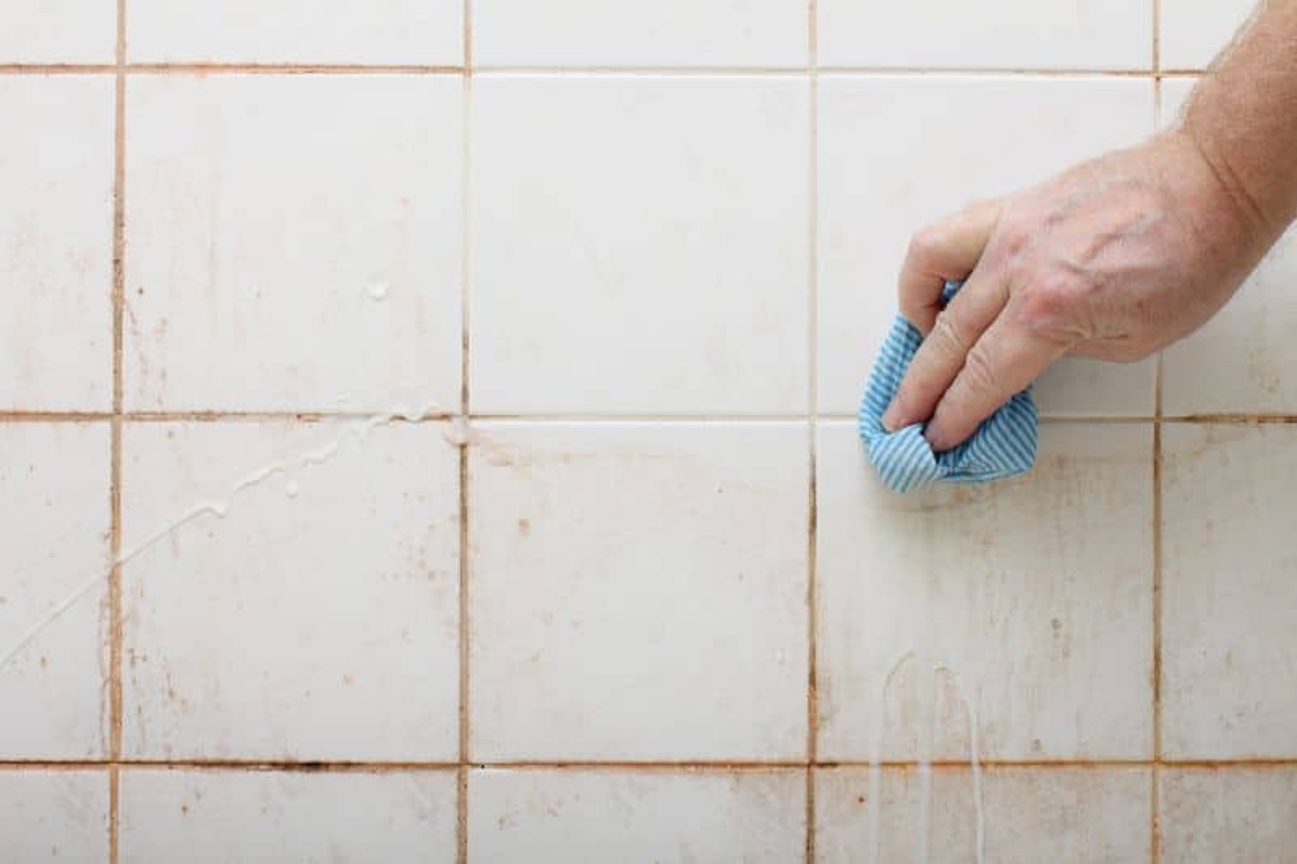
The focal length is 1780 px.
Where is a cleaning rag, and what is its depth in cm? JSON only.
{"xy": [913, 448], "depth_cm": 73.7}
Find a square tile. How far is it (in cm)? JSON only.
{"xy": [294, 243], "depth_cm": 76.5}
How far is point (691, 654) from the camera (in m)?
0.766
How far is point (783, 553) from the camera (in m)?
0.768
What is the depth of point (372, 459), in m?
0.766
